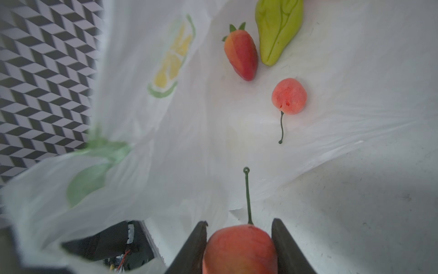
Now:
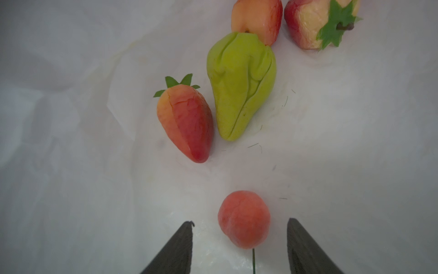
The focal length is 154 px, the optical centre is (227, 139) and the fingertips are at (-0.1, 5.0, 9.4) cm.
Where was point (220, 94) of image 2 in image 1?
[263, 29]
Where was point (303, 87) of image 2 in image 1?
[326, 18]
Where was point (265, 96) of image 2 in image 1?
[295, 31]
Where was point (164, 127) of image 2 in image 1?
[227, 55]
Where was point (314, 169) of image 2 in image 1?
[326, 71]
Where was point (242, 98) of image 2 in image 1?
[277, 29]
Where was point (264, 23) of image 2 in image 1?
out of view
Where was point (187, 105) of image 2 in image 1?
[242, 38]
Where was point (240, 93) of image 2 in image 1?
[275, 25]
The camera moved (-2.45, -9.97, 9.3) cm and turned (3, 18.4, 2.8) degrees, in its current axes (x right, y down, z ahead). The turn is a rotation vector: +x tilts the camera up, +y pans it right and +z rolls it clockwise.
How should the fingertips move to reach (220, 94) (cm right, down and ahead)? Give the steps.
In image 1: (263, 29)
Lens distortion: small, but non-square pixels can throw off triangulation
Depth ≈ 13.6 cm
Right of the camera ≈ -0.6 cm
Down from the camera ≈ -3.8 cm
From the fingertips = (right, down, depth) − fingertips = (-0.6, -3.8, 13.6) − (-0.1, 5.0, 9.4) = (-0.5, -8.8, 4.2) cm
If I closed now, would that point be between the fingertips? no
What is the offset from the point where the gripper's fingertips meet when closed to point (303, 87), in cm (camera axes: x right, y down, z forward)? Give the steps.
In image 1: (326, 18)
Lens distortion: small, but non-square pixels can throw off triangulation
Depth ≈ 16.2 cm
Right of the camera ≈ 8.0 cm
Down from the camera ≈ -5.2 cm
From the fingertips = (right, down, depth) − fingertips = (8.0, -5.2, 16.2) − (-0.1, 5.0, 9.4) = (8.1, -10.2, 6.8) cm
If I closed now, would that point be between the fingertips? no
